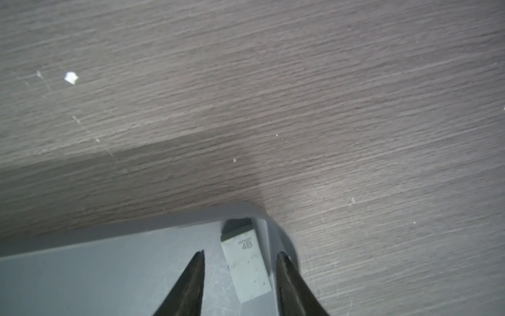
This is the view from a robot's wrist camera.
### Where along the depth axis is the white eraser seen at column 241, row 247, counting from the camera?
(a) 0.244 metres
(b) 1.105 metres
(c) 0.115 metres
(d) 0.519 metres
c

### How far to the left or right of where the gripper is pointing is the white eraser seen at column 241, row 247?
Left by 0.003 metres.

